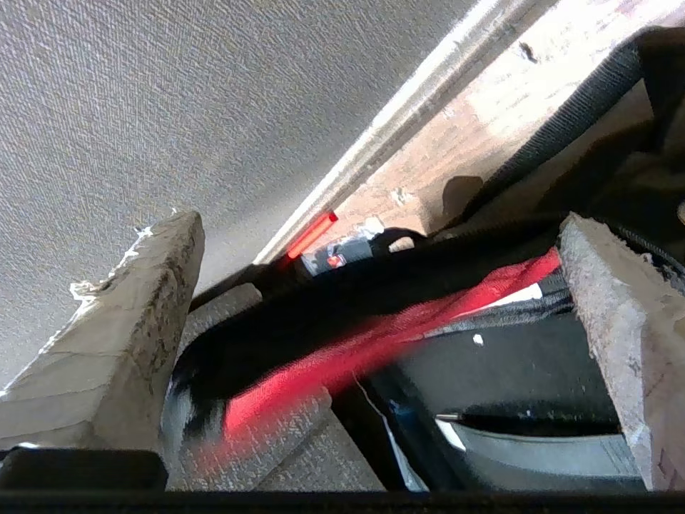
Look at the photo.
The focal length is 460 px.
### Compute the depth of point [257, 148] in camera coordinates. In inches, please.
Looks like 10.6in.

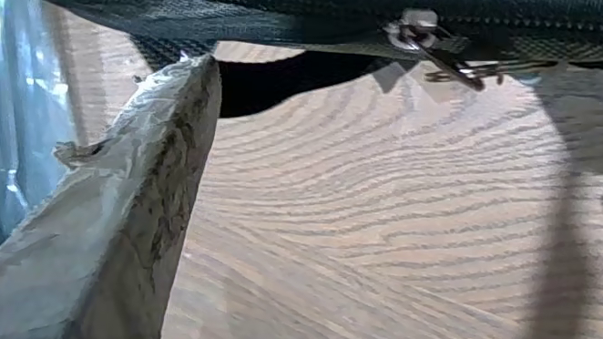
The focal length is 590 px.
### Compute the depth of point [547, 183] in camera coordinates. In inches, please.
Looks like 10.0in.

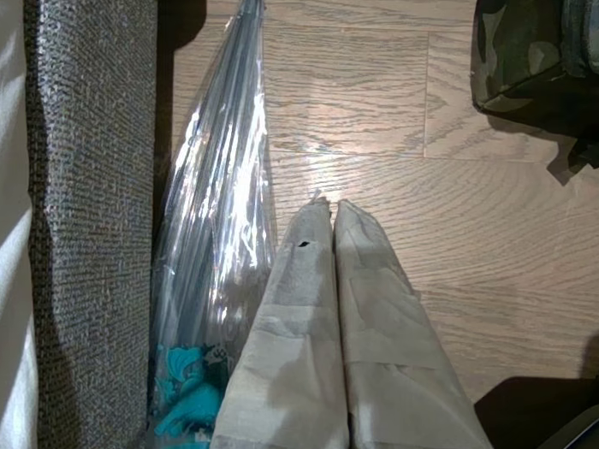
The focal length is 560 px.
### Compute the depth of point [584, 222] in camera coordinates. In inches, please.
Looks like 23.0in.

